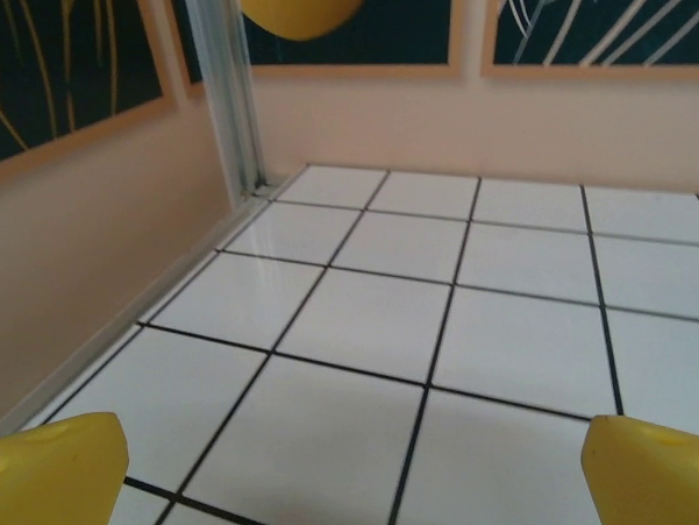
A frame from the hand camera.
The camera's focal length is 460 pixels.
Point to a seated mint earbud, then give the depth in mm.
I can't tell, because I don't see any seated mint earbud.

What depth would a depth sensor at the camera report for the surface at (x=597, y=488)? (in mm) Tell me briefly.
Maybe 91 millimetres.

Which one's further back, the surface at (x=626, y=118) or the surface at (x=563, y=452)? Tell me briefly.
I'd go with the surface at (x=626, y=118).

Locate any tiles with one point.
(x=359, y=326)

